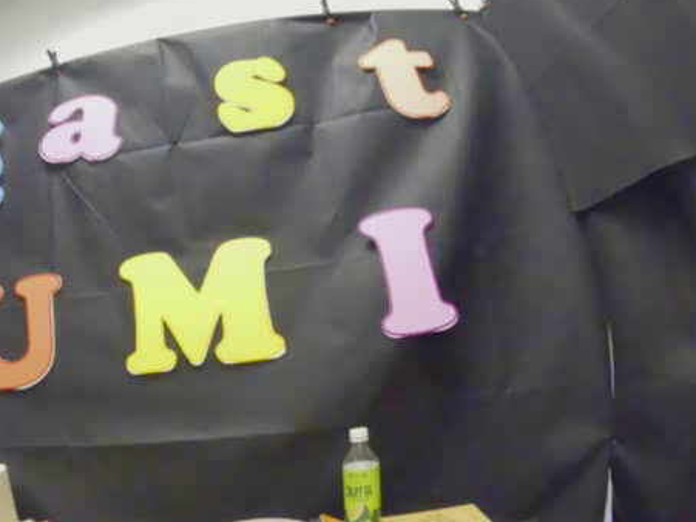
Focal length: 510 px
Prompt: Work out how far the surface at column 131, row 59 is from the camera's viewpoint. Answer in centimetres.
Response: Its depth is about 114.5 centimetres.

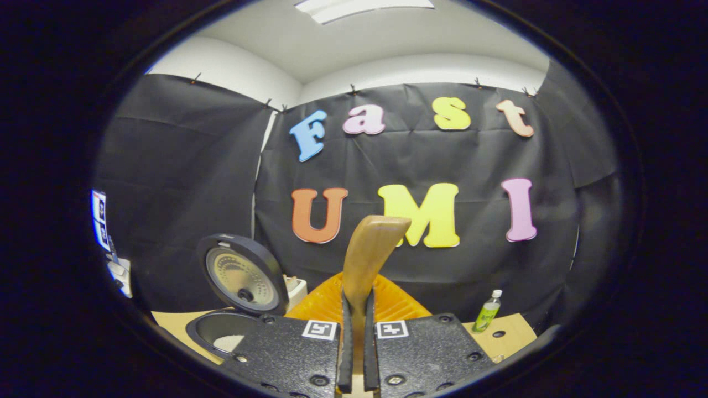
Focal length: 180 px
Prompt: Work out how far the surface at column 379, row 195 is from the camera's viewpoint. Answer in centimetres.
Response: Its depth is about 74.6 centimetres.

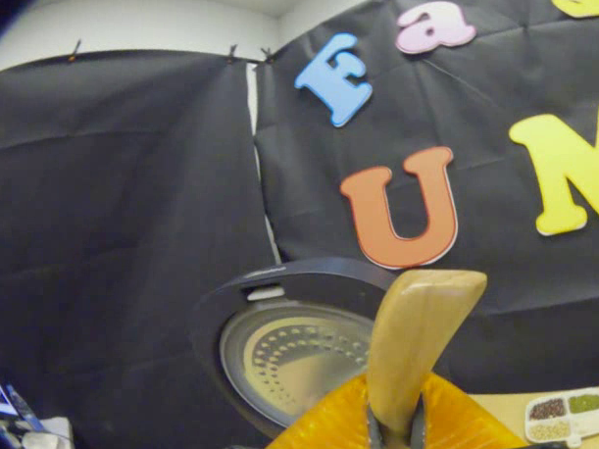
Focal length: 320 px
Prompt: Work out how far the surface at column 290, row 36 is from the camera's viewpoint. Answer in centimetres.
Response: Its depth is about 108.8 centimetres.

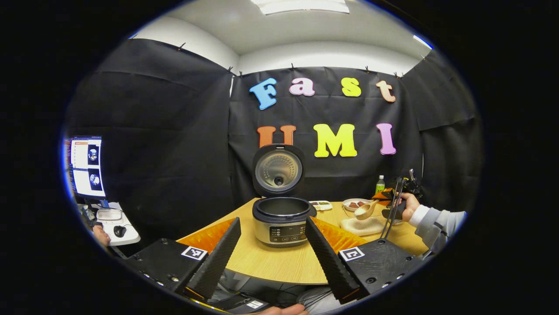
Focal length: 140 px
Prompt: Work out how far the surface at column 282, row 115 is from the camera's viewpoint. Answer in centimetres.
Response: Its depth is about 108.5 centimetres.

